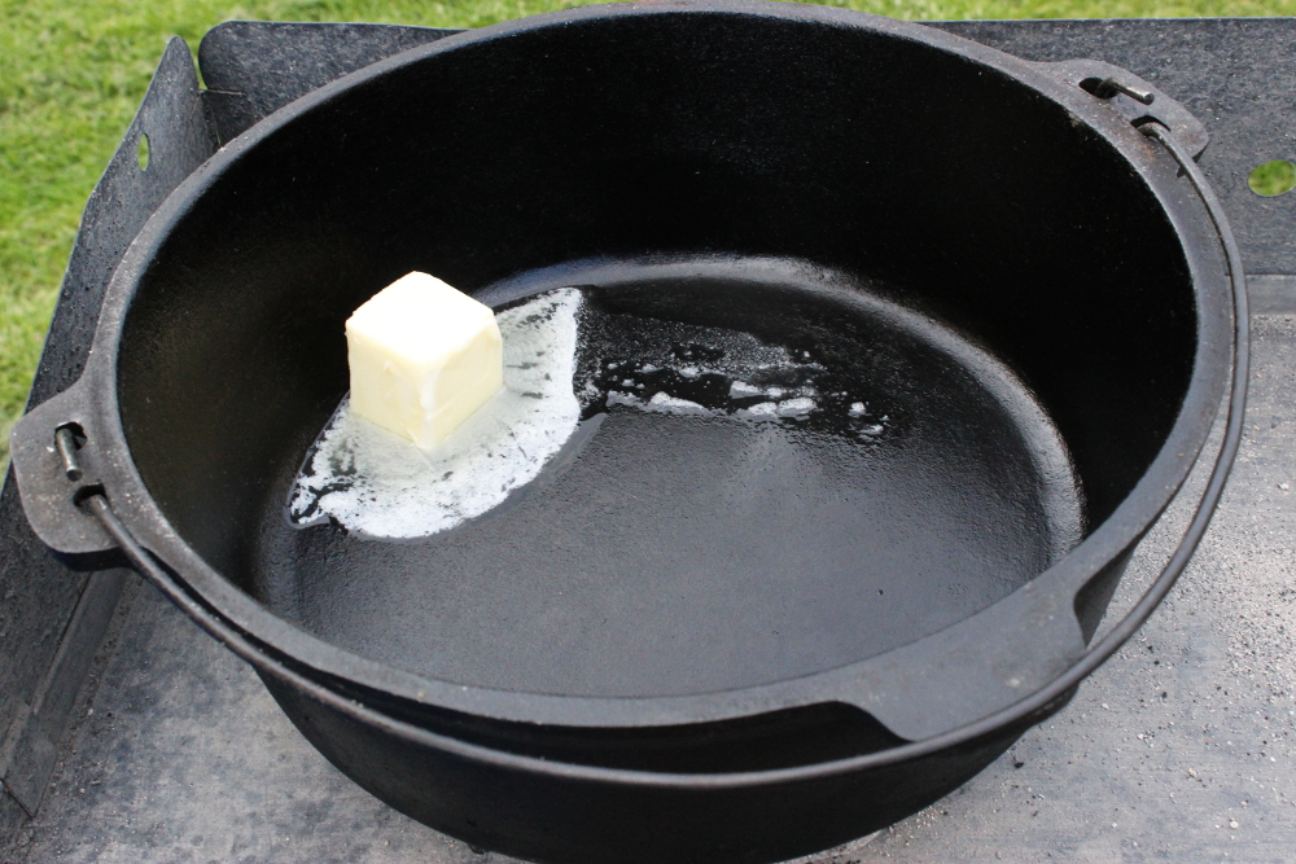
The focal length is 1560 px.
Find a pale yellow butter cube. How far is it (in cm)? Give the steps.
Position in the image: (423, 358)
Edges: (410, 439), (434, 277)
Size in the image = √((434 − 410)² + (439 − 277)²) = 164 px
Actual size ≈ 4.7 cm
Distance = focal length × actual size ÷ size in the image = 1560 × 4.7 ÷ 164 = 44.7 cm
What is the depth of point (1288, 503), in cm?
46.7
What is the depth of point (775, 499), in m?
0.453
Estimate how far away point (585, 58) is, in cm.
47.4
